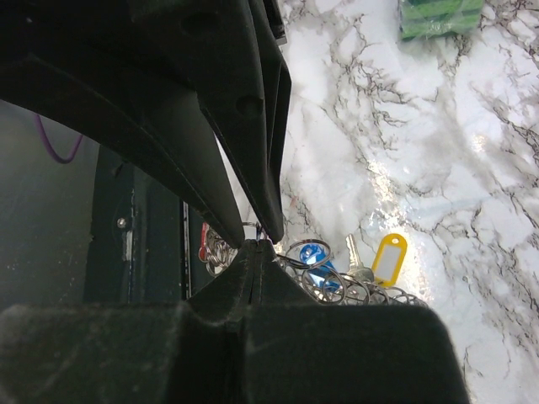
- What distance is the green sponge pack from the camera at? [centimetres] No need to be exact. Reply in plain English.
- From the viewpoint of this photo, the green sponge pack is 33cm away.
- So how long's the yellow key? [centimetres] No need to be exact. Reply in plain English.
- The longest side of the yellow key is approximately 5cm.
- For my lab report, what is the width of the yellow key? [centimetres] No need to be exact. Reply in plain English.
- A gripper closing on the yellow key needs an opening of about 2cm.
